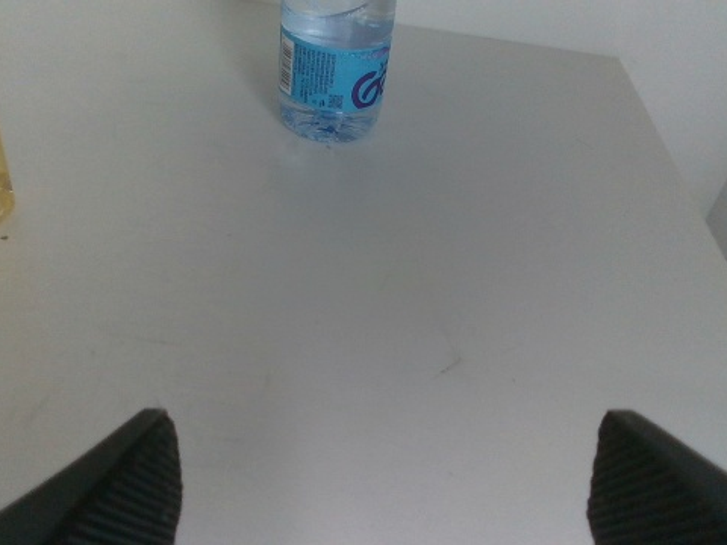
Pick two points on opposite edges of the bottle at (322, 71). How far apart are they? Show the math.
True span ≈ 6.2 cm
Edge pixels: (280, 71), (386, 71)
Apparent span = 386 - 280 = 106 px
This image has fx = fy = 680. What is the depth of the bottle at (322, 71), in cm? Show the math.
Distance from the camera = focal length · true span / apparent span = 680 · 6.2 / 106 = 39.8 cm
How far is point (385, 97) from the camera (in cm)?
49.4
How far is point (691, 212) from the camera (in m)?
0.423
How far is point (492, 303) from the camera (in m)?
0.333
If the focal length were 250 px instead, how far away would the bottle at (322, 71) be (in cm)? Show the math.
Distance from the camera = focal length · true span / apparent span = 250 · 6.2 / 106 = 14.6 cm
